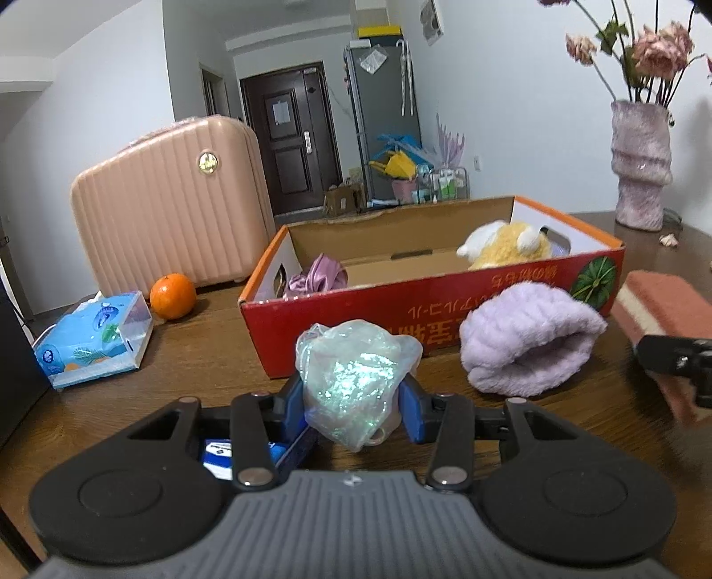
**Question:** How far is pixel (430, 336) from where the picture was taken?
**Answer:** ~242 mm

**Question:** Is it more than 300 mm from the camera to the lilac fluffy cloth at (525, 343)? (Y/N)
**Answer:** N

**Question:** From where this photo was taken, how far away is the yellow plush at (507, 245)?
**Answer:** ~249 mm

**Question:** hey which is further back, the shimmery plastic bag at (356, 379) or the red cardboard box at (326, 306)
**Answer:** the red cardboard box

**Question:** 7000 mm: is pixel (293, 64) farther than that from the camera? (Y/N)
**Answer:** N

